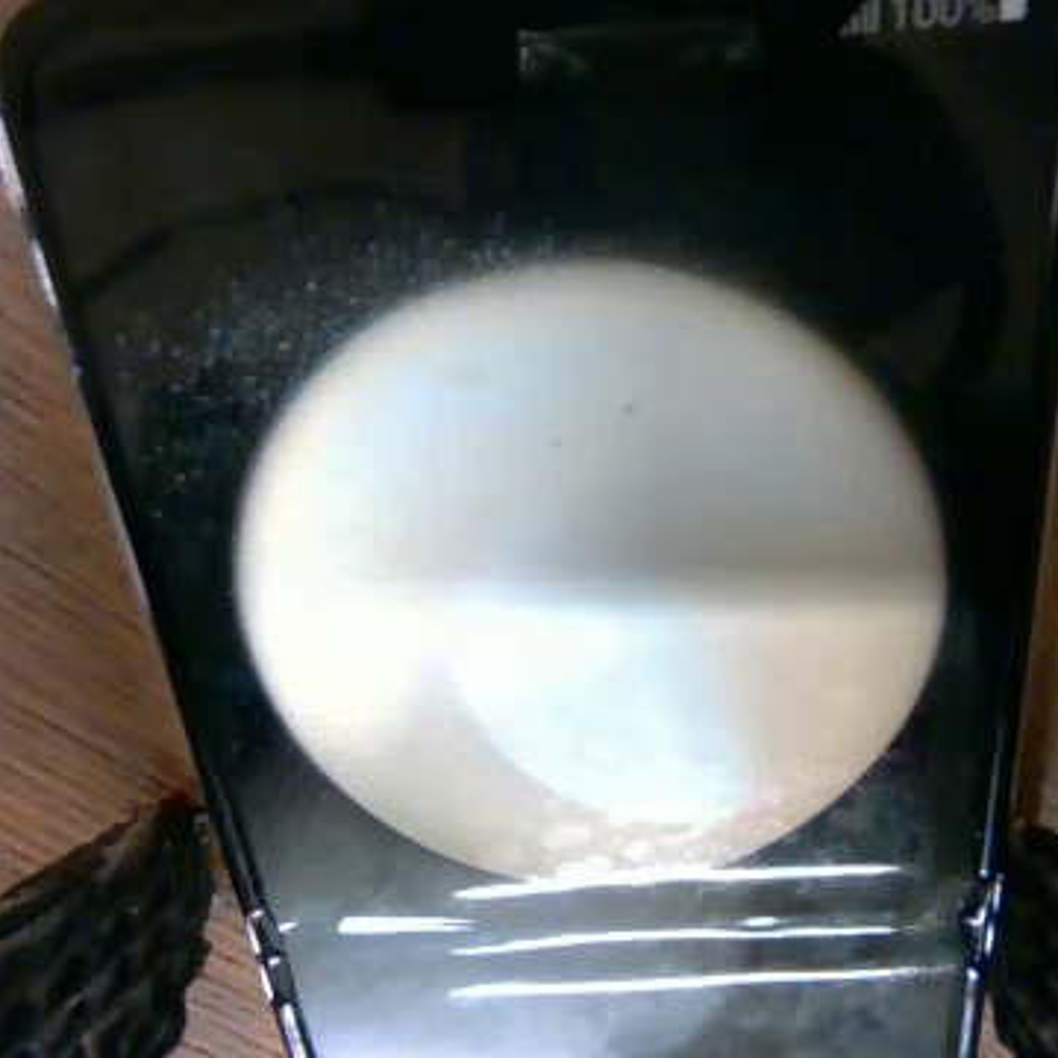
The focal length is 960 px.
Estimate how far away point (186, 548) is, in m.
0.076
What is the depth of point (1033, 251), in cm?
6.7
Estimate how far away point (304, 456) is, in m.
0.071
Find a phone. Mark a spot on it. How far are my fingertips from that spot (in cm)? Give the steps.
Where the fingertips would meet: pixel (599, 869), depth ≈ 9.5 cm
Phone: pixel (286, 160), depth ≈ 6.5 cm
Forward = object depth − fingertip depth = 6.5 − 9.5 = -3.0 cm
Right of the fingertips ≈ -2.1 cm
Down from the fingertips ≈ -5.9 cm
Straight-line distance = √(forward² + right² + down²) = √((-3.0)² + (-2.1)² + (-5.9)²) = 6.9 cm
